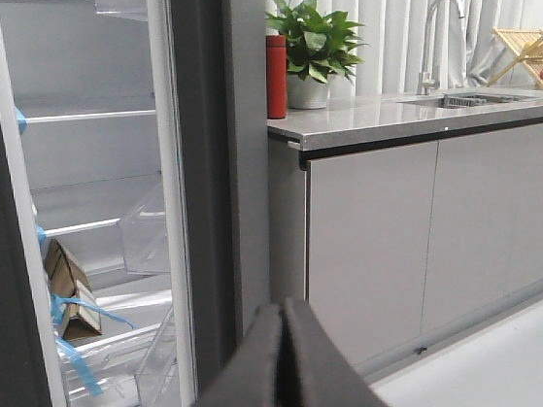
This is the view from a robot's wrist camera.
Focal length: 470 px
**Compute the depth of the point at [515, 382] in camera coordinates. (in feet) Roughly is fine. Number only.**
5

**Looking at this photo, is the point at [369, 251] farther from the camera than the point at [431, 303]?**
Nope.

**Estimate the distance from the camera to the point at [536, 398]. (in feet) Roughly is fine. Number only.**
5

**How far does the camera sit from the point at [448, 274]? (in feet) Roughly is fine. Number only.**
5

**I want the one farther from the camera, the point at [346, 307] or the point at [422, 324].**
point at [422, 324]

